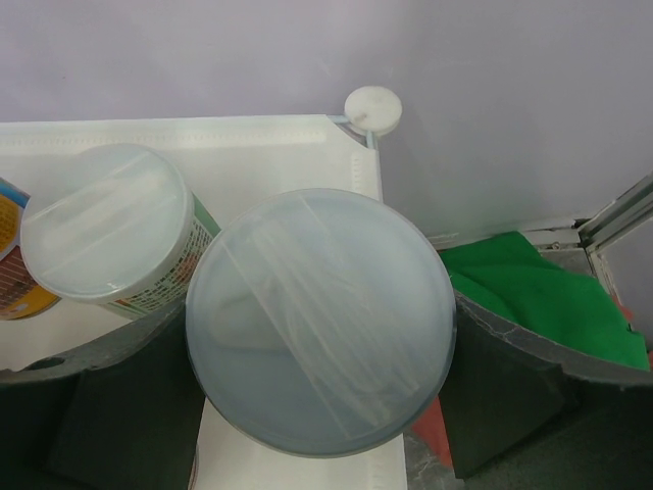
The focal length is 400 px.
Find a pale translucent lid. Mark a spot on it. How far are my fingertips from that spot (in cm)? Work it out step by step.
Where the fingertips would meet: at (321, 291), depth: about 14.9 cm
Pale translucent lid: at (320, 329), depth: about 10.9 cm
Ahead = object depth - fingertip depth = 10.9 - 14.9 = -4.0 cm
Right of the fingertips: about 0.0 cm
Down from the fingertips: about 0.6 cm
Total distance = sqrt(ahead^2 + right^2 + down^2) = sqrt((-4.0)^2 + 0.0^2 + 0.6^2) = 4.0 cm
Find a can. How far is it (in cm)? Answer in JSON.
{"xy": [23, 298], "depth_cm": 19.7}
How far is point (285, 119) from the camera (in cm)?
25.0
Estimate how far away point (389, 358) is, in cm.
10.6
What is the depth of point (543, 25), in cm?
25.6
